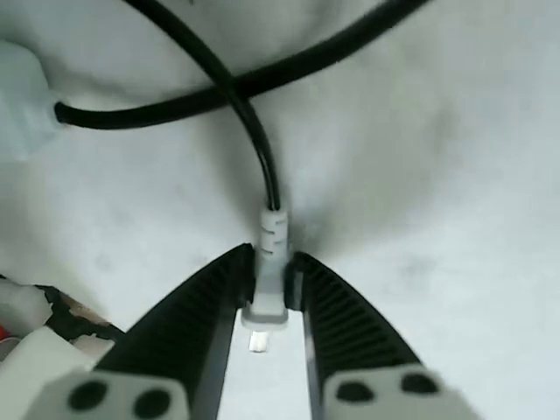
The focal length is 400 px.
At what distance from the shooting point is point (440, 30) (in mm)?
71

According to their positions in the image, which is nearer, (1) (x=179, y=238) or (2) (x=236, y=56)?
(2) (x=236, y=56)

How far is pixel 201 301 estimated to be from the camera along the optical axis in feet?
0.339

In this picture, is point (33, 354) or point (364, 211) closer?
point (364, 211)

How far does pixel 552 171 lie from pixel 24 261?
22.1cm

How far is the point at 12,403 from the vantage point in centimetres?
19.4

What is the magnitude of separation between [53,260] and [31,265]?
23 mm

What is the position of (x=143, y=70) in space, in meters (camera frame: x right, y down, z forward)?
(-0.033, -0.034, 0.101)

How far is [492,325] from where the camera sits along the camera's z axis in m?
0.115

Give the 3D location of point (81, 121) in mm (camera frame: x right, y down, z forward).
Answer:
(-56, -24, 116)

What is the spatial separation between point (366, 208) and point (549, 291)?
5.0cm

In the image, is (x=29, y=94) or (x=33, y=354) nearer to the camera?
(x=29, y=94)

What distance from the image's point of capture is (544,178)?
0.082m

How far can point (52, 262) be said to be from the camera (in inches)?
7.48

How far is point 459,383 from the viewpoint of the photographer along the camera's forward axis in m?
0.138

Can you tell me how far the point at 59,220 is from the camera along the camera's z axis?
163 mm

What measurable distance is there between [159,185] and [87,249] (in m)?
0.067
